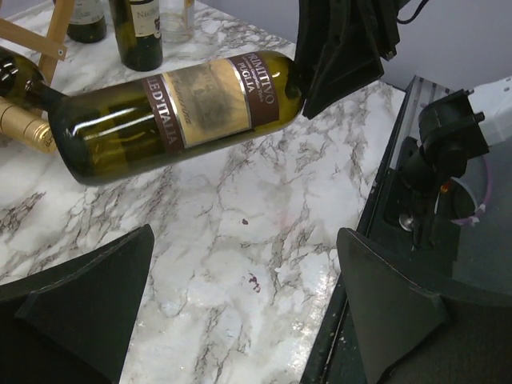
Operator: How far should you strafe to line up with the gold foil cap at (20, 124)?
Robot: 20.3 centimeters to the left
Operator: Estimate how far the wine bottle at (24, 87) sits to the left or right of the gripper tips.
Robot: 26.7 centimeters to the left
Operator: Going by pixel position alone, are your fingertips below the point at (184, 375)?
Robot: no
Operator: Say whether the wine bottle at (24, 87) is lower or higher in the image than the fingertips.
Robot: higher
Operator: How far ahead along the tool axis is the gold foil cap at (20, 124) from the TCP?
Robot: 14.3 centimeters
